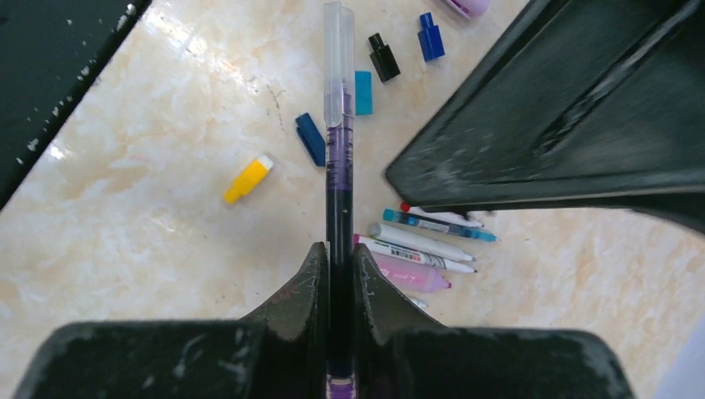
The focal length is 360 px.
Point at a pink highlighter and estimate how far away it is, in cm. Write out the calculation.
Position in the image: (417, 278)
Edges: (406, 288), (413, 262)
Size in pixels = √((413 - 406)² + (288 - 262)²) = 27 px
Actual size ≈ 2.2 cm
Depth = focal length · actual size / size in pixels = 360 · 2.2 / 27 = 29.3 cm
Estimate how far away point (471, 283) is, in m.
0.341
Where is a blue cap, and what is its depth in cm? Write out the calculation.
Position in the image: (363, 75)
Edges: (363, 70), (364, 114)
Size in pixels = √((364 - 363)² + (114 - 70)²) = 44 px
Actual size ≈ 3.0 cm
Depth = focal length · actual size / size in pixels = 360 · 3.0 / 44 = 24.5 cm
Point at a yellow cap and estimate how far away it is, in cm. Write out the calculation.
Position in the image: (255, 172)
Edges: (226, 201), (270, 158)
Size in pixels = √((270 - 226)² + (201 - 158)²) = 62 px
Actual size ≈ 4.2 cm
Depth = focal length · actual size / size in pixels = 360 · 4.2 / 62 = 24.4 cm
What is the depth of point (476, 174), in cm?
8.8
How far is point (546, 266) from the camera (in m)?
0.369
